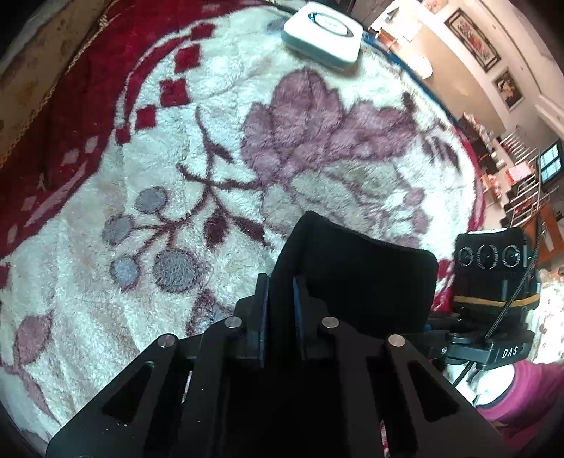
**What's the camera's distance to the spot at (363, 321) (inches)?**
5.1 in

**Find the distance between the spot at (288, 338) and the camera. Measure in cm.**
9.4 cm

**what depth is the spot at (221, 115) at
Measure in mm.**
142 mm

